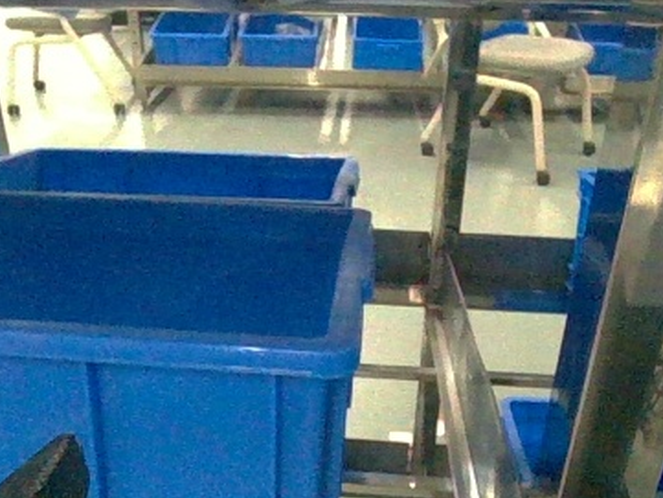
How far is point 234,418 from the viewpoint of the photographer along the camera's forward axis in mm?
379

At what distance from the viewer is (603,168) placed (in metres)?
0.260

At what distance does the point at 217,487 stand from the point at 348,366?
10.8 centimetres

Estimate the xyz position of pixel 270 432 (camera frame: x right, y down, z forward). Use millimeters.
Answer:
(-31, 95, 378)

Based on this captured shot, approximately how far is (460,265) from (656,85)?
898mm

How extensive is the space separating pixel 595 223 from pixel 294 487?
0.222 metres

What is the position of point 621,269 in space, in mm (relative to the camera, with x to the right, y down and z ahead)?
(97, 7, 247)

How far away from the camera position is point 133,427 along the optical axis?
38.8 centimetres

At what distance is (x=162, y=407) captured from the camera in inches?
15.02

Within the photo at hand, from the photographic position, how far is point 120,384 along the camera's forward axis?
1.245 feet

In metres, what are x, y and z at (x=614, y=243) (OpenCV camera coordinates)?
(0.094, -0.002, 0.246)

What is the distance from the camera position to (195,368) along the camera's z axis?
37.1cm

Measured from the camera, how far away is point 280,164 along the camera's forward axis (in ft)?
3.370

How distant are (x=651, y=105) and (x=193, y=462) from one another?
0.939 ft

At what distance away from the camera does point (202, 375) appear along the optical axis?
0.372 meters

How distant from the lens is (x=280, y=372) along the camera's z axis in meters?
0.358

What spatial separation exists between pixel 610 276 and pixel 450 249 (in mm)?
808

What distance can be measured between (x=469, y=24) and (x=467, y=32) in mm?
24
